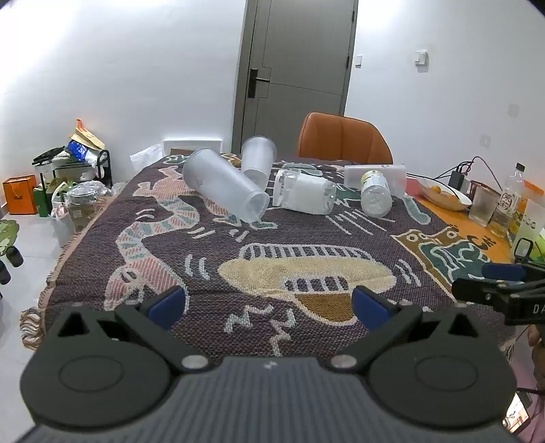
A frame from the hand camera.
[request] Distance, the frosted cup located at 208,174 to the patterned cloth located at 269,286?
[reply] 215 mm
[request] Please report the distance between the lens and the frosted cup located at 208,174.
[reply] 392 mm
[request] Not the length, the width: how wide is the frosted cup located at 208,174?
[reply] 65 mm
